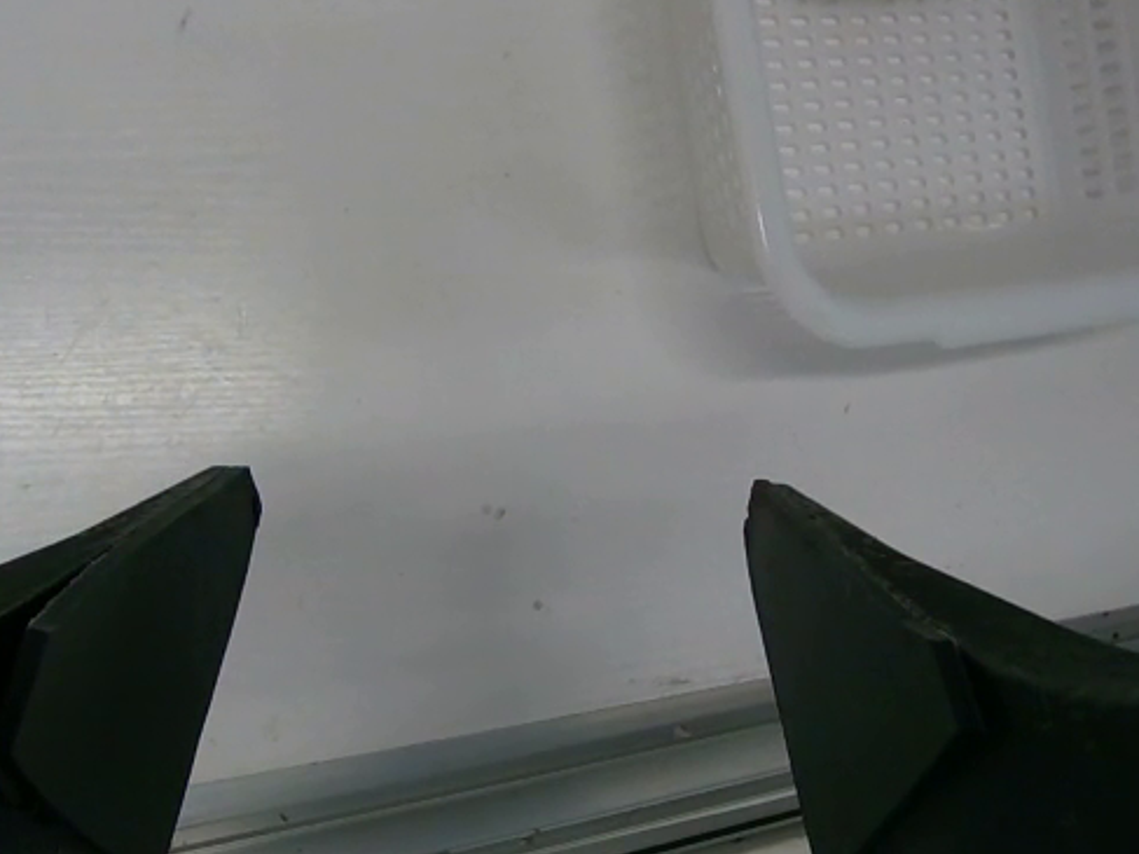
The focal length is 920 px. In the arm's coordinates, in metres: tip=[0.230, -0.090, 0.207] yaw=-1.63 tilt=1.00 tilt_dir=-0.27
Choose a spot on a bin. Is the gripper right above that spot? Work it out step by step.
Bin: at (899, 129)
Spot straight below the gripper: (352, 484)
Error right in the picture ≈ 0.237 m
Error up in the picture ≈ 0.158 m
Picture right, in the arm's axes = (cos(yaw), sin(yaw)) = (cos(-1.63), sin(-1.63)) = (-0.059, -0.998)
Picture up, in the arm's axes = (-sin(yaw), cos(yaw)) = (0.998, -0.059)
Move = error right × picture right + error up × picture up = 0.237 × (-0.059, -0.998) + 0.158 × (0.998, -0.059) = (0.144, -0.246) m
Goal = tip + move = (0.230, -0.090) + (0.144, -0.246) = (0.374, -0.336) m
Distance to move = √(0.144² + (-0.246)²) = 0.285 m
Lined up (within 0.02 m)? 0.285 ≥ 0.02, so no
